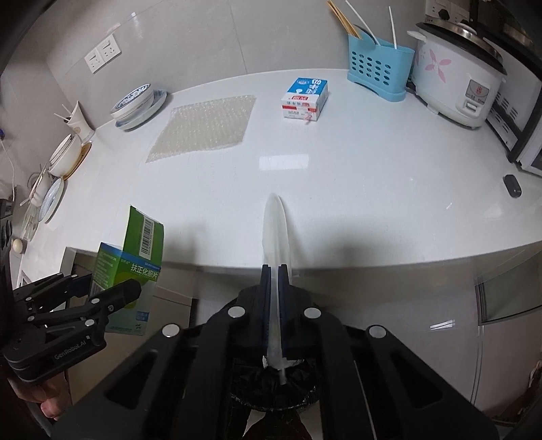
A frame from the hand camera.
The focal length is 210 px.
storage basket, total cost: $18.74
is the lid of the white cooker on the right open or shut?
shut
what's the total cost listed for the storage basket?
$18.74
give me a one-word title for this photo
kitchen
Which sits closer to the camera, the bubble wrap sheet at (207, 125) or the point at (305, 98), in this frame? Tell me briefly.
the point at (305, 98)
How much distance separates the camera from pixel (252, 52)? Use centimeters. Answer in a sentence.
That's 44.4 centimetres.
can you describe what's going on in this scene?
a black robotic gripper on the left is holding a green and blue box in front of a white countertop, with more black hardware in the foreground. on the counter there are dishes, a small box, a blue basket with utensils and a white cooker. the wall behind is grey tile with power outlets.
